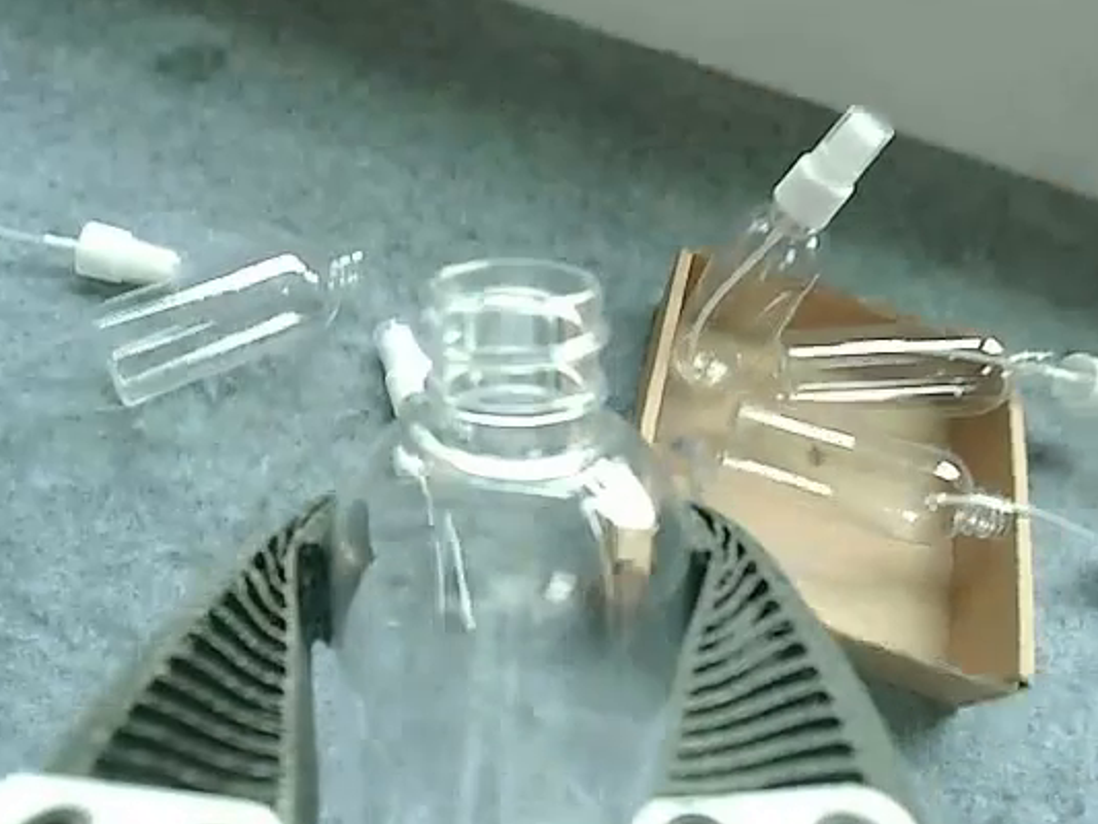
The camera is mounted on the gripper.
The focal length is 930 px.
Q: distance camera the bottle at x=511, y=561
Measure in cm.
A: It's 11 cm away.
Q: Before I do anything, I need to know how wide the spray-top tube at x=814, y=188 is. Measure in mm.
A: About 18 mm across.
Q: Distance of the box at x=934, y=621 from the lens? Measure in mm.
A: About 357 mm from the camera.
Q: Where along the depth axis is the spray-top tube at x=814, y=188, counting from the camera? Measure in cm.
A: Around 32 cm.
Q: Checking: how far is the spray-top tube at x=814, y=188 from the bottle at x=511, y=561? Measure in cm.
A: About 25 cm apart.
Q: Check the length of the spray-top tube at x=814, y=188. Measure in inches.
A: Best guess, 2 in.
